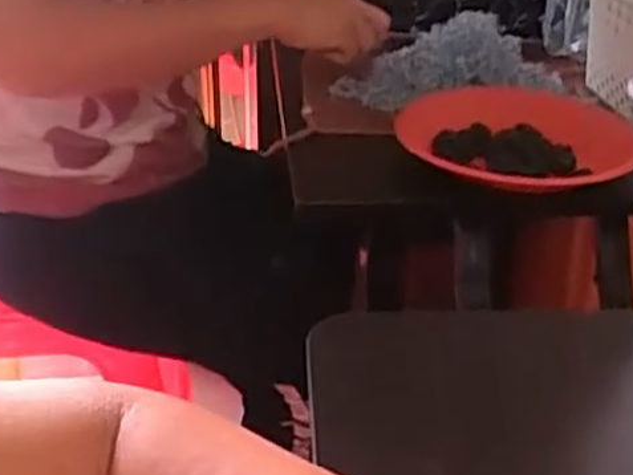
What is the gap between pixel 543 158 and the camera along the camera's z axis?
0.738 metres

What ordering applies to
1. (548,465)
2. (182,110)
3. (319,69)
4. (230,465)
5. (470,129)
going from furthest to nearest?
(182,110), (319,69), (470,129), (548,465), (230,465)

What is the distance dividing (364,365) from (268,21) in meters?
0.399

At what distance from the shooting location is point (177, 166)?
3.336 ft

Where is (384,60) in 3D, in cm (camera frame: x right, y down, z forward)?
(7.0, -18.3, 90.9)

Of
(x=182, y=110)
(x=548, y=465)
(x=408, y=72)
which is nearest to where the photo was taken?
(x=548, y=465)

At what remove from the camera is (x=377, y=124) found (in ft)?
2.676

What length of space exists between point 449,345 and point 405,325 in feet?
0.096

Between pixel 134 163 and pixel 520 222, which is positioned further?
pixel 134 163

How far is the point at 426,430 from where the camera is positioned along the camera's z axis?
541mm

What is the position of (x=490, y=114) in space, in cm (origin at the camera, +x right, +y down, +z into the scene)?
(15.1, -10.7, 76.5)

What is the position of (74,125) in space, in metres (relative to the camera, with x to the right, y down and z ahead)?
(-0.253, -0.118, 0.935)

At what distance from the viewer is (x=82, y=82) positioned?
83.5 centimetres

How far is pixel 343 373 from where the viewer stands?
52.7 cm

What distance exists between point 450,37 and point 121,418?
2.088 feet

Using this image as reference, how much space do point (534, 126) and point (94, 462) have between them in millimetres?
574

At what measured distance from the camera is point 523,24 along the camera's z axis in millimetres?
1021

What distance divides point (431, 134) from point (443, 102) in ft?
0.135

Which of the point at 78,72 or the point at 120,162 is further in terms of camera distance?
the point at 120,162

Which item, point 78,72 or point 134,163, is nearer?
point 78,72

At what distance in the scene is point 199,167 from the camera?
105.9cm

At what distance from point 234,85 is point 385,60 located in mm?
1009

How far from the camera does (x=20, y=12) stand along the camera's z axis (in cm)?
77.1
